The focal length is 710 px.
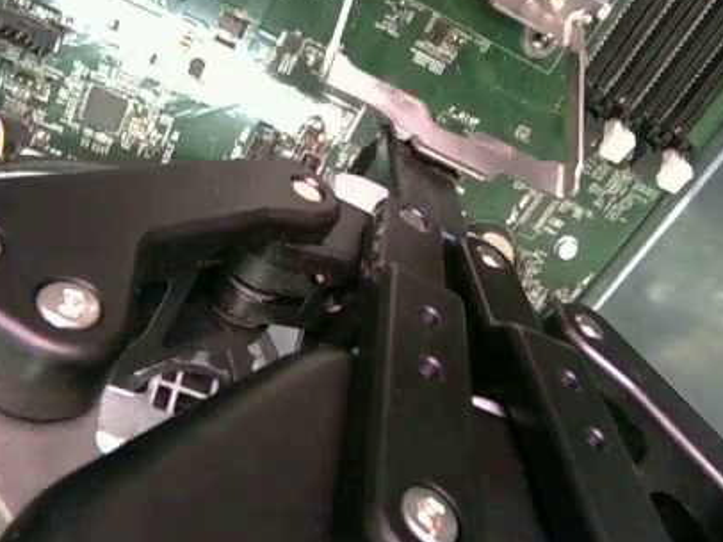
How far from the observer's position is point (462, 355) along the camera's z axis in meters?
0.09

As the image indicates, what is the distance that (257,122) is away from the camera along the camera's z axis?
0.20 m

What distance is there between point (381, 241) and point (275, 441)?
1.84 inches

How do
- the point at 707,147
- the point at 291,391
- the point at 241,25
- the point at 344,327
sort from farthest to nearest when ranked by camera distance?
1. the point at 707,147
2. the point at 241,25
3. the point at 344,327
4. the point at 291,391

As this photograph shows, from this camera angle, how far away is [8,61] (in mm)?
189

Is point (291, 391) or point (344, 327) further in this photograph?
point (344, 327)

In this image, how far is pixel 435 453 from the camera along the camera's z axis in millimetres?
72

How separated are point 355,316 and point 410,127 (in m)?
0.07

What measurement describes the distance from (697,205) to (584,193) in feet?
0.10

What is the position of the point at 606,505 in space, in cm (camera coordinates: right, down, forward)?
(2.6, 2.5, 7.7)

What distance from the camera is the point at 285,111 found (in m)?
0.20

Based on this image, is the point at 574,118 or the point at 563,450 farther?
the point at 574,118

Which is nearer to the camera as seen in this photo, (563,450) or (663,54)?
(563,450)

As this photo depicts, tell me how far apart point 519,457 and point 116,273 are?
2.07 inches

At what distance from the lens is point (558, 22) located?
0.605 ft

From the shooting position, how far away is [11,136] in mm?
193

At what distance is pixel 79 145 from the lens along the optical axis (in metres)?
0.20

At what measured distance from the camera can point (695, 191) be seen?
0.686ft

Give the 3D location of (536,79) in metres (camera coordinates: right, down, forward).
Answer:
(0.050, -0.054, 0.196)

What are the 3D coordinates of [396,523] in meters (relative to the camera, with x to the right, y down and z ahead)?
(0.003, 0.021, 0.062)

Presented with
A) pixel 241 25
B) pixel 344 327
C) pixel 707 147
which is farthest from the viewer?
pixel 707 147

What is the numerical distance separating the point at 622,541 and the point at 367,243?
0.06 meters

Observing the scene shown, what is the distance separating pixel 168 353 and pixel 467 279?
0.05 metres
